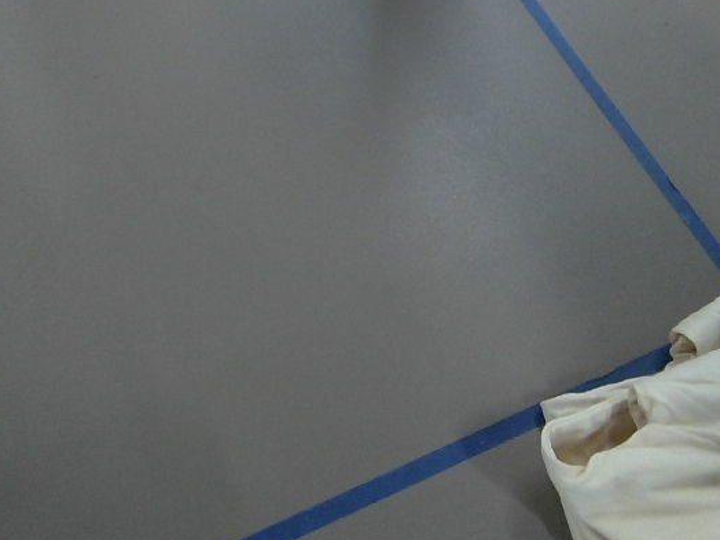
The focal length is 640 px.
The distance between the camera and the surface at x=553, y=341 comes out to 33.0 centimetres.
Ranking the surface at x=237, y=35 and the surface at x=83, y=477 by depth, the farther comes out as the surface at x=237, y=35.
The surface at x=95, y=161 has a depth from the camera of 36.2 centimetres.
